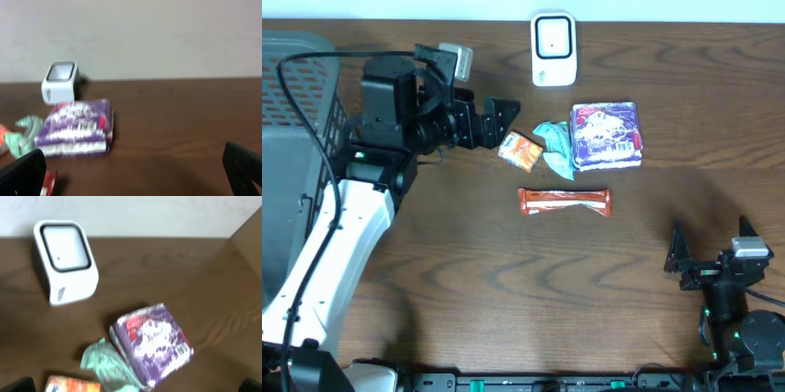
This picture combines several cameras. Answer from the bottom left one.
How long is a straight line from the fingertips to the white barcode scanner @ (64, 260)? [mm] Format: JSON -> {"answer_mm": 299}
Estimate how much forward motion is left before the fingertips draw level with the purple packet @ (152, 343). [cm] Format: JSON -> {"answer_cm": 21.9}
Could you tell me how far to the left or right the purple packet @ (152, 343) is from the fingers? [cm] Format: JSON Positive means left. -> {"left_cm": -2.8}
